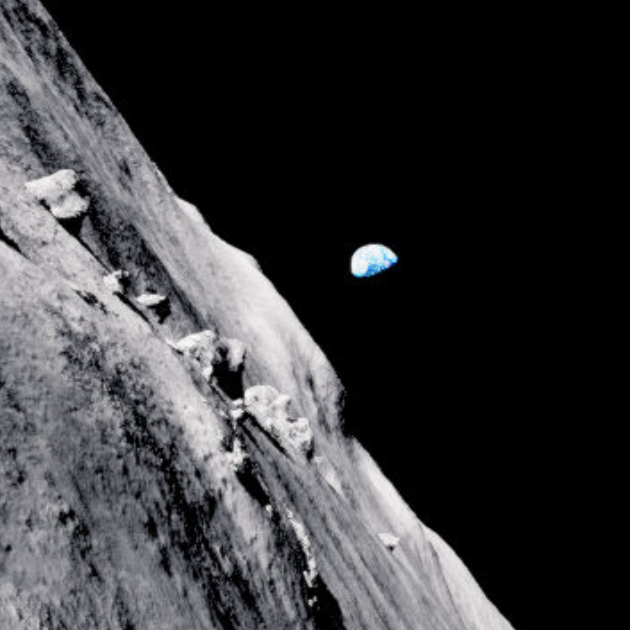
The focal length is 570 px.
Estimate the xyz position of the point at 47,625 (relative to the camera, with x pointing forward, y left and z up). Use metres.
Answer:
(7.55, 3.47, -4.08)

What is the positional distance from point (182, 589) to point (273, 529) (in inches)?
876

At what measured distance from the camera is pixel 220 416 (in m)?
43.1

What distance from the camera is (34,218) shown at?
52403 millimetres

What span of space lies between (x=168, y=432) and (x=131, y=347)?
35.5ft

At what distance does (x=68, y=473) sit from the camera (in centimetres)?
1280

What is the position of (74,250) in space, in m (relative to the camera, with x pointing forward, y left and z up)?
(55.48, 22.24, 5.74)

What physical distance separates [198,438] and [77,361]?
13.4 metres

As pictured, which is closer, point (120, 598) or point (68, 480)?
point (120, 598)

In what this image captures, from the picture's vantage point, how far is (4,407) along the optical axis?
12.3m

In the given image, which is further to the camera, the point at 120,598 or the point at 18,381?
the point at 18,381

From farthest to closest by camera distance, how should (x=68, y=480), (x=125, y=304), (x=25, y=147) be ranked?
(x=25, y=147)
(x=125, y=304)
(x=68, y=480)

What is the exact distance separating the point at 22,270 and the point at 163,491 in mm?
15032

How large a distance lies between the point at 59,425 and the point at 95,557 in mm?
4650

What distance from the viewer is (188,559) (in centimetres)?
1650

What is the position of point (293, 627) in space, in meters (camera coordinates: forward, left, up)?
(26.73, 0.99, -15.02)

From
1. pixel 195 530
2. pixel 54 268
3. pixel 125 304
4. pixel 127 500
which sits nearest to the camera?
pixel 127 500

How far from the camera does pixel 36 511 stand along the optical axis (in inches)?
401

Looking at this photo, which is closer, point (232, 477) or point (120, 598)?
point (120, 598)

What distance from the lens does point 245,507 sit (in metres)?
31.8

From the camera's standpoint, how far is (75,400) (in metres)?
17.5

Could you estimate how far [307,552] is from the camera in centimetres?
4026

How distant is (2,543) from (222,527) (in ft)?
58.1
